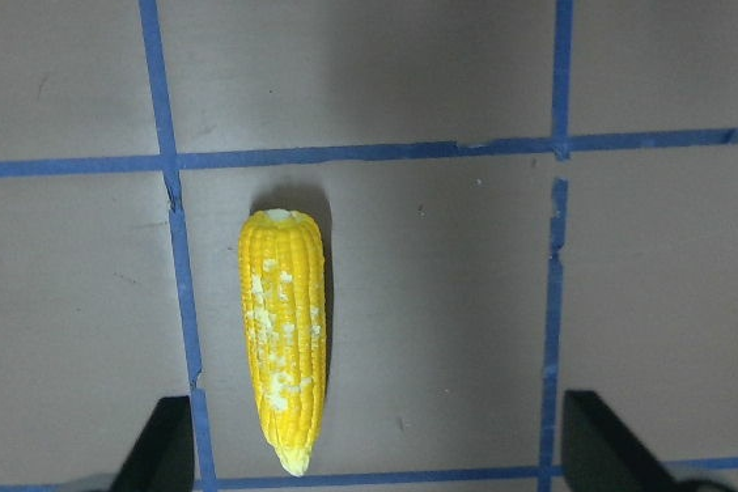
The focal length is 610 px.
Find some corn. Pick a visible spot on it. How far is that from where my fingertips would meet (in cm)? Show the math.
Where the fingertips would meet: at (372, 408), depth ≈ 16.0 cm
Corn: at (279, 246), depth ≈ 33.8 cm
Ahead = object depth - fingertip depth = 33.8 - 16.0 = 17.8 cm
Right of the fingertips ≈ -3.8 cm
Down from the fingertips ≈ -2.6 cm
Total distance = √(ahead² + right² + down²) = √(17.8² + (-3.8)² + (-2.6)²) = 18.4 cm
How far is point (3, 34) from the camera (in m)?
0.35
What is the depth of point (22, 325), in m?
0.40
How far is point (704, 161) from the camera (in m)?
0.37
